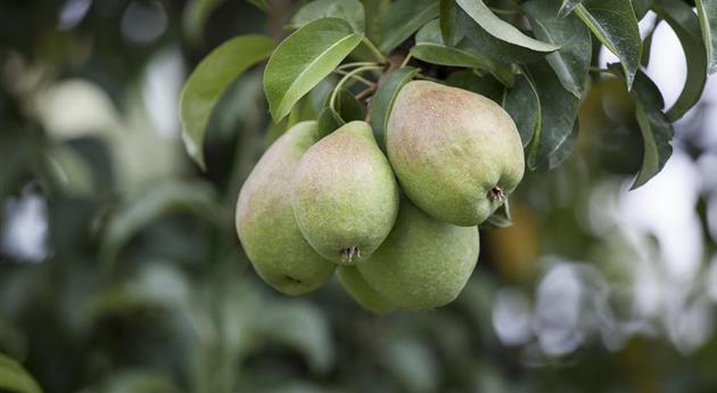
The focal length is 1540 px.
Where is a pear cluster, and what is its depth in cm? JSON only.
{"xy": [384, 199], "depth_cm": 78.6}
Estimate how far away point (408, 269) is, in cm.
80.7
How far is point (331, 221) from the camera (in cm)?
77.8
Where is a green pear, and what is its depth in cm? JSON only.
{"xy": [279, 220], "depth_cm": 82.7}
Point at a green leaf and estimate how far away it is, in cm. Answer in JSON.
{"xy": [215, 86], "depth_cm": 95.8}
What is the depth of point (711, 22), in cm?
81.5
